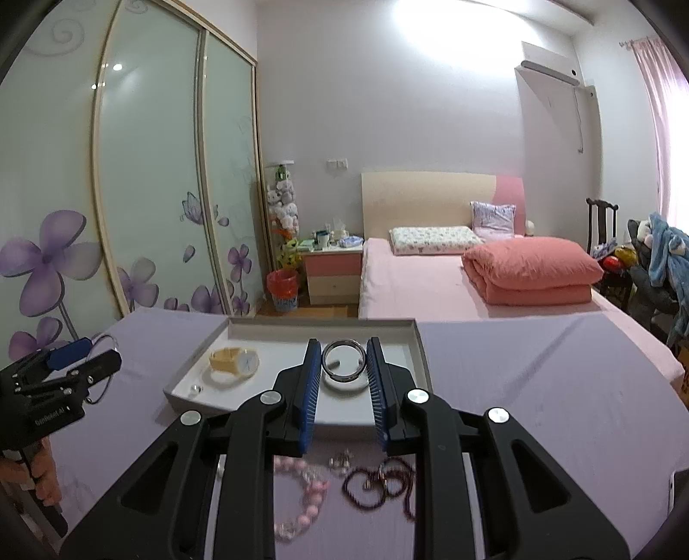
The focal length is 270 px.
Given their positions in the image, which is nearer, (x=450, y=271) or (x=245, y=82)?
(x=450, y=271)

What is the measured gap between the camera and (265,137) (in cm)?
205.7

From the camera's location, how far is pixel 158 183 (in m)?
1.022

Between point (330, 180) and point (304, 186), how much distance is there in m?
0.236

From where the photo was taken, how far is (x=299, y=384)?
3.24 inches

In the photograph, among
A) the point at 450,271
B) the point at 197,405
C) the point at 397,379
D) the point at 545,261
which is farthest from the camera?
the point at 450,271

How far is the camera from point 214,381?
1.089 ft

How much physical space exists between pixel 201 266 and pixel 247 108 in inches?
56.06

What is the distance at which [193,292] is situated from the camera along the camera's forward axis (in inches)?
52.99

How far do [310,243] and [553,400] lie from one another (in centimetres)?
204.5

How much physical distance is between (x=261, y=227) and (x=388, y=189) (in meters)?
1.139

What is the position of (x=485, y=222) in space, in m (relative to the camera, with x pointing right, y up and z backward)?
(1.145, 0.465, -1.916)

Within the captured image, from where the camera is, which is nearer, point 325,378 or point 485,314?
point 325,378

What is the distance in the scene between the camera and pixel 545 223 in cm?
199.2

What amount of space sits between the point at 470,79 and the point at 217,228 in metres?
2.404

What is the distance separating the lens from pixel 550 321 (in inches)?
15.65

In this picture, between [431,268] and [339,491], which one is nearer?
[339,491]

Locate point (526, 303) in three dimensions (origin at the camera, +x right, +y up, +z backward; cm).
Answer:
(84.3, -10.8, -102.4)

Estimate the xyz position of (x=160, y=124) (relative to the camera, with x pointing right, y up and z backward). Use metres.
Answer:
(-0.937, 0.787, -0.939)

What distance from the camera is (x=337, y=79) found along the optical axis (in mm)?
1814

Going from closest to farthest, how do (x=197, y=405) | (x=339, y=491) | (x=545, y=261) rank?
(x=339, y=491), (x=197, y=405), (x=545, y=261)

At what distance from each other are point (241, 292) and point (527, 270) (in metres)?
1.822

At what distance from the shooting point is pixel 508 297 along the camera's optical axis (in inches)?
41.22
